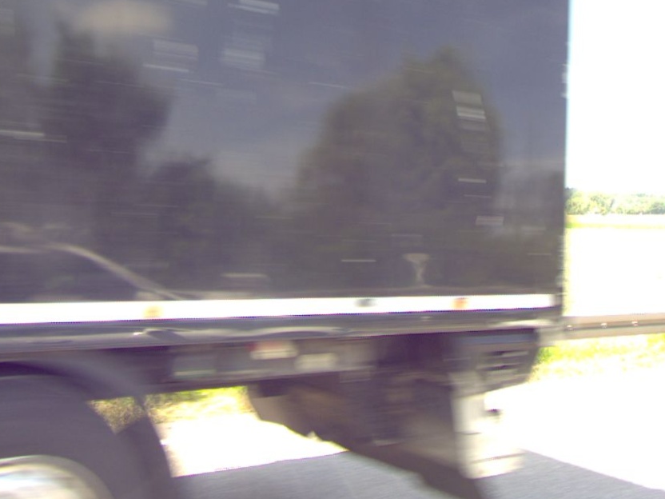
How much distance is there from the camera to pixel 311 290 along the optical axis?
2853 mm

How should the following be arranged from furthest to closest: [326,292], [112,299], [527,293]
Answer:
[527,293]
[326,292]
[112,299]

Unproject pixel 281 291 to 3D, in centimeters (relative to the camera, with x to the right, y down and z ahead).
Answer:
(-18, 14, 278)

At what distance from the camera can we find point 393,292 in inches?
122

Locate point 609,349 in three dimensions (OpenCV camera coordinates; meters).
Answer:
(1.44, 0.50, 4.17)

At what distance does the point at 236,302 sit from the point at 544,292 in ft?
5.11

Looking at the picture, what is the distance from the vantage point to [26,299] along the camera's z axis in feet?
7.40

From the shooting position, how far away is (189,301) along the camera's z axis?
2585 millimetres

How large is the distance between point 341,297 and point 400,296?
29cm

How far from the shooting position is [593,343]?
177 inches

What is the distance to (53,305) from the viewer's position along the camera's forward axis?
2.31 m

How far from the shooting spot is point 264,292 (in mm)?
2739

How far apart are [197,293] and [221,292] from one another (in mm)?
105

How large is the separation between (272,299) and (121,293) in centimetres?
55

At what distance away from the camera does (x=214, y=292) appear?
2.65 m

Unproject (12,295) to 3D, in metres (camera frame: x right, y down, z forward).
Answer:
(-0.92, 0.13, 2.23)

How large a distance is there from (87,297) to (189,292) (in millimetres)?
342

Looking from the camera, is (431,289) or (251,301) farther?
(431,289)

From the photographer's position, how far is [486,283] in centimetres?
320

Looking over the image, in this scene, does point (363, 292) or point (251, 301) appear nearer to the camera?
point (251, 301)

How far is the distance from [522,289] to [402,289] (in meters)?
0.69

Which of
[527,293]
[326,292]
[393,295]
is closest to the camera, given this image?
[326,292]

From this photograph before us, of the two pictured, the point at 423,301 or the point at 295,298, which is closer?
the point at 295,298
